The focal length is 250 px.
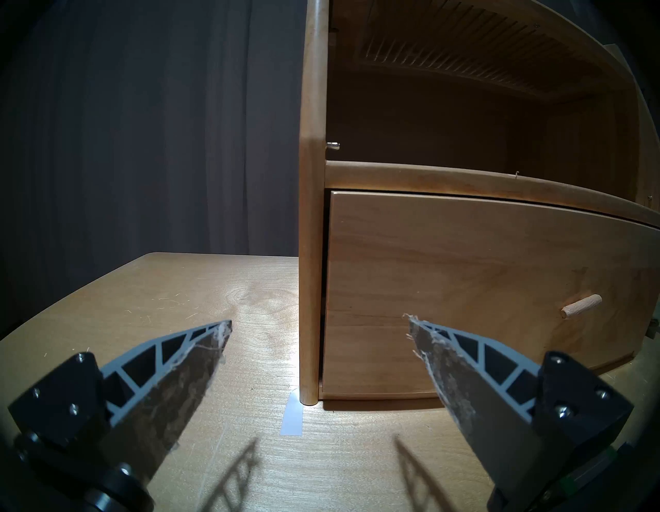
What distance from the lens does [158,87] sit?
823 mm

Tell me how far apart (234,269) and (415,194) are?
1.235 ft

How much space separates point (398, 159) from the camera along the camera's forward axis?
0.455m

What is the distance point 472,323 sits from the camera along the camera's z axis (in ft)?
0.506

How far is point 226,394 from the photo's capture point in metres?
0.184

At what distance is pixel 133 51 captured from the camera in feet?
2.547

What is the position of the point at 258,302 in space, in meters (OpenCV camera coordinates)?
(-0.090, 0.063, 0.328)

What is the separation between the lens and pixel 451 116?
1.420ft

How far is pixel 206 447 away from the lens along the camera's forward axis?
139mm

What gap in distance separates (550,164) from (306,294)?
471mm

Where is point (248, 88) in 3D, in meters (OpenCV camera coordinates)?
(-0.284, -0.610, 0.854)

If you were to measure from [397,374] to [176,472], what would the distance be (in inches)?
6.05

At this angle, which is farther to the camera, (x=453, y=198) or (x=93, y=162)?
(x=93, y=162)

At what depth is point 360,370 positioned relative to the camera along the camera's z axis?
0.540ft

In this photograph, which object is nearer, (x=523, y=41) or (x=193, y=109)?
(x=523, y=41)

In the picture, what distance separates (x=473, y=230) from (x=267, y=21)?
3.705 ft

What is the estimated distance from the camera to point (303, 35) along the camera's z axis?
82.0cm

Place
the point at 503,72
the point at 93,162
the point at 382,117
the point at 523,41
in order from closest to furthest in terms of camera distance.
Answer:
the point at 523,41, the point at 503,72, the point at 382,117, the point at 93,162

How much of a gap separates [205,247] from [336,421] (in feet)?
3.123

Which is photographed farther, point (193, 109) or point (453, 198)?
point (193, 109)

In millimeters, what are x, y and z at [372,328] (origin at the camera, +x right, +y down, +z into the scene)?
(29, 46, 154)

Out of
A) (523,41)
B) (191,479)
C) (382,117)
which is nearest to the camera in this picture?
(191,479)

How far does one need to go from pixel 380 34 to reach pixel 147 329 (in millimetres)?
415
